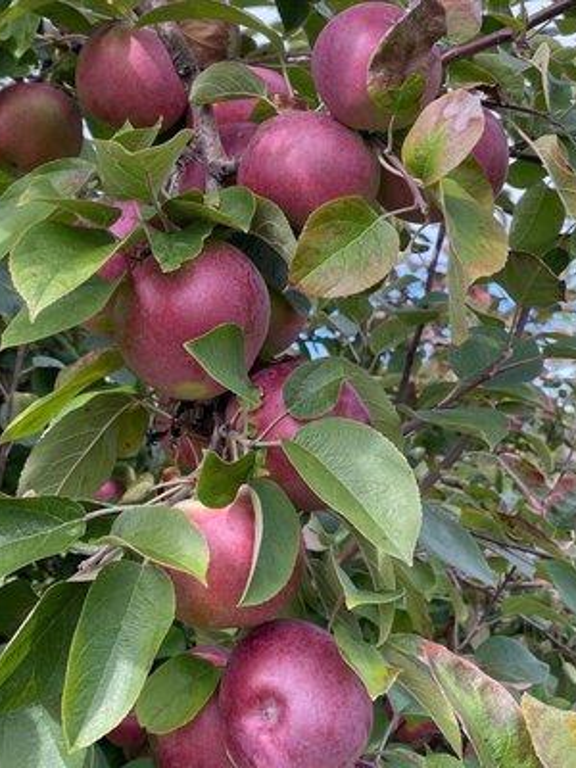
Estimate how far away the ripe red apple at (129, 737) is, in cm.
98.3
